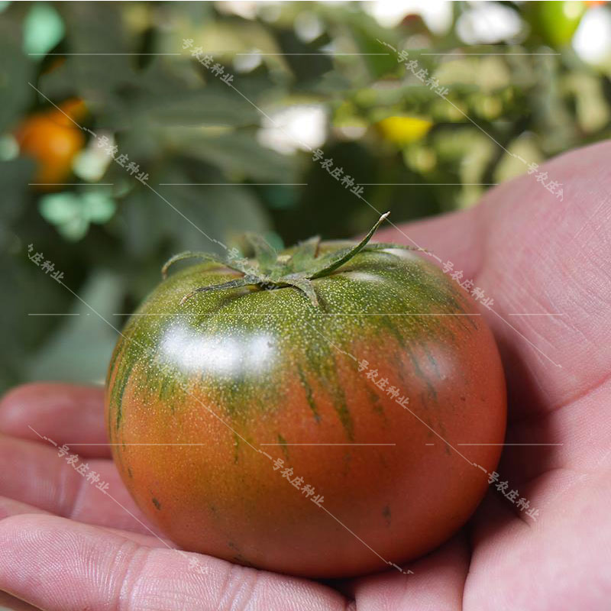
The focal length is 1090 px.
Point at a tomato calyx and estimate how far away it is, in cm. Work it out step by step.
Position in the image: (282, 265)
Edge pixels: (163, 276), (422, 249)
Size in the image = √((422 − 163)² + (276 − 249)²) = 260 px
Physical size ≈ 4.8 cm
Distance from the camera = focal length × physical size ÷ size in the image = 1090 × 4.8 ÷ 260 = 20.1 cm
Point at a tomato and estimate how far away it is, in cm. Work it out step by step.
Position in the image: (308, 406)
Edge pixels: (106, 409), (503, 403)
Size in the image = √((503 − 106)² + (409 − 403)²) = 397 px
Physical size ≈ 6.8 cm
Distance from the camera = focal length × physical size ÷ size in the image = 1090 × 6.8 ÷ 397 = 18.7 cm
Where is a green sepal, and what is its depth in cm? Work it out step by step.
Position in the image: (203, 257)
Edge pixels: (166, 260), (245, 268)
Size in the image = √((245 − 166)² + (268 − 260)²) = 79 px
Physical size ≈ 1.5 cm
Distance from the camera = focal length × physical size ÷ size in the image = 1090 × 1.5 ÷ 79 = 20.7 cm
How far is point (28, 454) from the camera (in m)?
0.242
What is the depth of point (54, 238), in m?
0.274
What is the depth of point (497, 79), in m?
0.298
